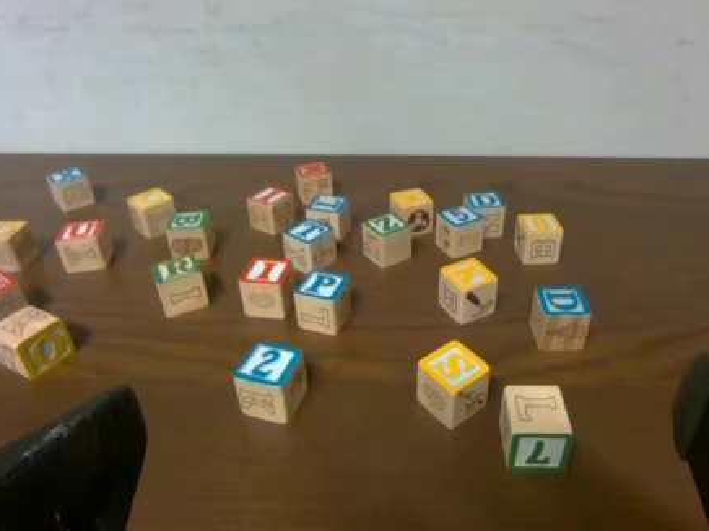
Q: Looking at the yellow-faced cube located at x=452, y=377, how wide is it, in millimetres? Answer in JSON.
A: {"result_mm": 41}
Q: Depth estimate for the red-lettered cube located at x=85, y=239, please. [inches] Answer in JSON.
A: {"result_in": 15.8}
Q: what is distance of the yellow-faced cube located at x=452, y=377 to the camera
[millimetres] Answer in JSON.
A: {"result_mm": 278}
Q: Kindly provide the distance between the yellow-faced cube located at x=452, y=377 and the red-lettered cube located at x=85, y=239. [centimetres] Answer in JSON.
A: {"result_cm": 30.6}
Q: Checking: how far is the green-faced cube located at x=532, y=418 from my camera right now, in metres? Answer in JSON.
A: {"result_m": 0.258}
